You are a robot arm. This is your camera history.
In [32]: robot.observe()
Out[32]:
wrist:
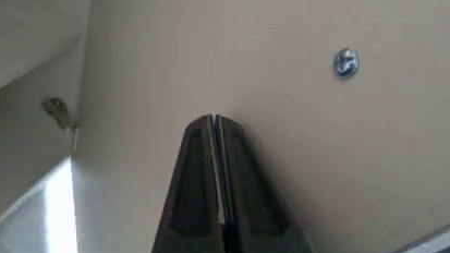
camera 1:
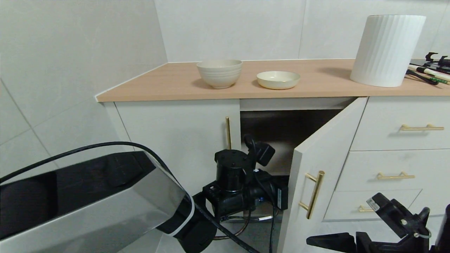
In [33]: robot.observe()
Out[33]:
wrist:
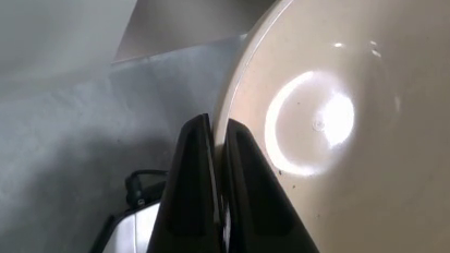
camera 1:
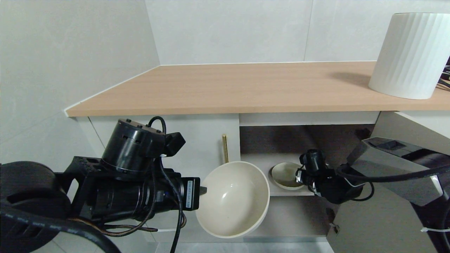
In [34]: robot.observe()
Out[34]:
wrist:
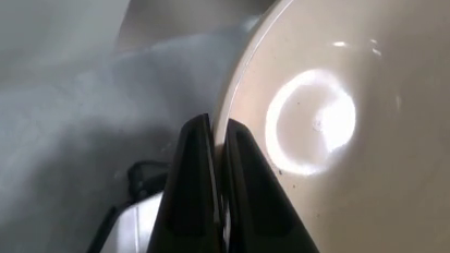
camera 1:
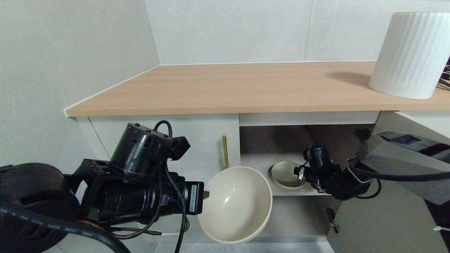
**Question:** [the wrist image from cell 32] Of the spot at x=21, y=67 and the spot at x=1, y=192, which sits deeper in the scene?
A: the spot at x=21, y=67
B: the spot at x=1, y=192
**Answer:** B

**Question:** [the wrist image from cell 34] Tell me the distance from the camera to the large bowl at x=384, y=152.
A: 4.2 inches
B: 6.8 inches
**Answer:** B

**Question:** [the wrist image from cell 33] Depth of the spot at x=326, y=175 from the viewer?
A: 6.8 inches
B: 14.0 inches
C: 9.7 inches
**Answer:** A

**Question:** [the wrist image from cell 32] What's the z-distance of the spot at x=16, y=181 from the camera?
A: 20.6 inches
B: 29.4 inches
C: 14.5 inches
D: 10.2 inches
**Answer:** A

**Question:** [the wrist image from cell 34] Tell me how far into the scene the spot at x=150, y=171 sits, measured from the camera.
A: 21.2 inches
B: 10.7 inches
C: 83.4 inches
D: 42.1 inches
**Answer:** A

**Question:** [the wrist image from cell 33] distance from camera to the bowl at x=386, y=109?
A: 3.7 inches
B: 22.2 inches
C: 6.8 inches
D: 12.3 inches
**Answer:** C

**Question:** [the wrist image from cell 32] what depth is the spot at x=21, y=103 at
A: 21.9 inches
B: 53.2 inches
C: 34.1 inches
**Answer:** A

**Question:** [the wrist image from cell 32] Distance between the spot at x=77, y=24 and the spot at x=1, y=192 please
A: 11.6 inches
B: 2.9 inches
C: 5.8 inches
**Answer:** A

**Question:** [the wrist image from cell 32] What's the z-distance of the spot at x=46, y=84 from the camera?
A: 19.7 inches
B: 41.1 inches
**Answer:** A

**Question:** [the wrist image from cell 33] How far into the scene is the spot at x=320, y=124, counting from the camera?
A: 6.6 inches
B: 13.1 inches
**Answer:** A

